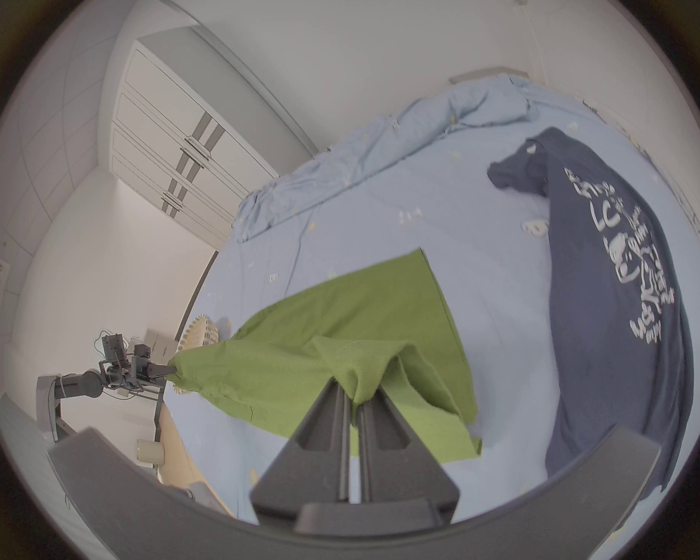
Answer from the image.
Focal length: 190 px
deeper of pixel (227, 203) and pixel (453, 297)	Pixel (227, 203)
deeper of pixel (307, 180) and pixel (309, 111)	Pixel (309, 111)
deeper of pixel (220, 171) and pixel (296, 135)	Pixel (296, 135)
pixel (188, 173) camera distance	111.2 cm
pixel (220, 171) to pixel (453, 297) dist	163.1 cm
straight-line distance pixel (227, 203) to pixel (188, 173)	42.9 cm
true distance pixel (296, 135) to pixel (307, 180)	106.7 cm
